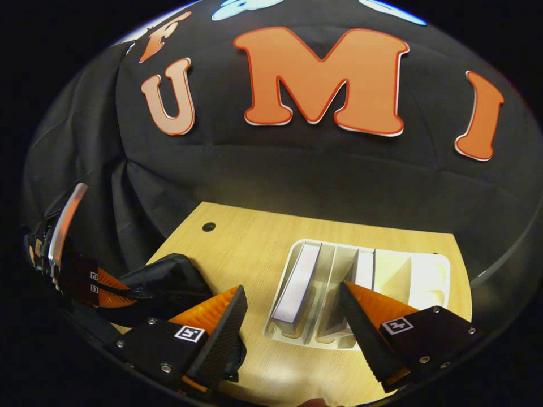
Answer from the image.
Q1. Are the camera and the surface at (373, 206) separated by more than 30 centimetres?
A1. yes

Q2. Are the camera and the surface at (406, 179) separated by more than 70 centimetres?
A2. no

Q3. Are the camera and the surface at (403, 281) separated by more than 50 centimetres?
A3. no

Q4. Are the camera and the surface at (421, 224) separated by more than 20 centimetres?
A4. yes

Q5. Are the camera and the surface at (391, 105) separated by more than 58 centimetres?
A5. no

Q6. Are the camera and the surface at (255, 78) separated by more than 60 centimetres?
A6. no

